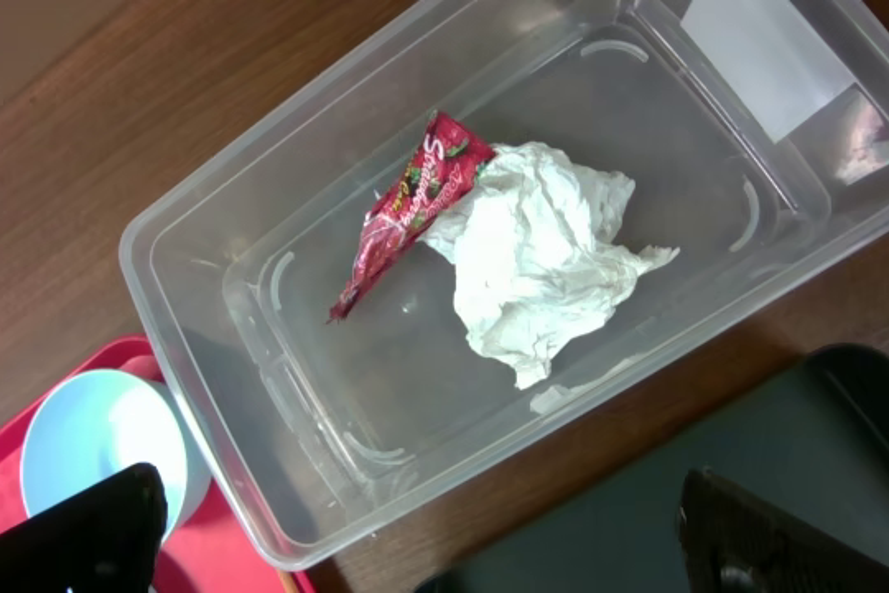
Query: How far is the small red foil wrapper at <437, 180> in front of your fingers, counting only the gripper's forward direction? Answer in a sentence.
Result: In the pointing direction, the distance still to close between the jaws and the small red foil wrapper at <437, 180> is 0.228 m.
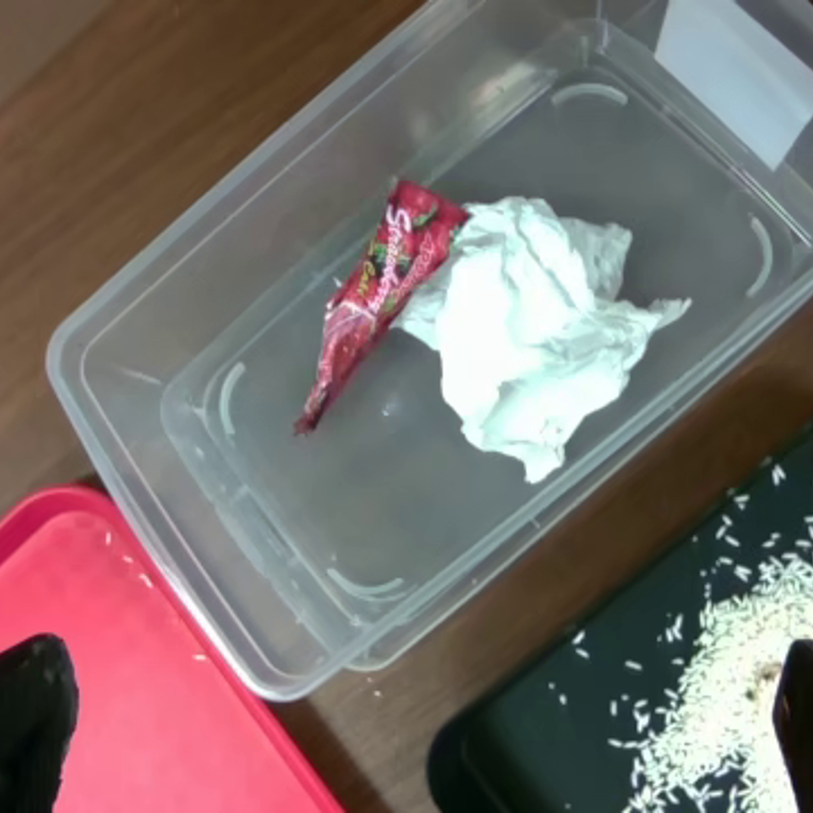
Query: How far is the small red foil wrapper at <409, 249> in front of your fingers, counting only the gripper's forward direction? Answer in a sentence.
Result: In the pointing direction, the distance still to close between the jaws and the small red foil wrapper at <409, 249> is 0.284 m.
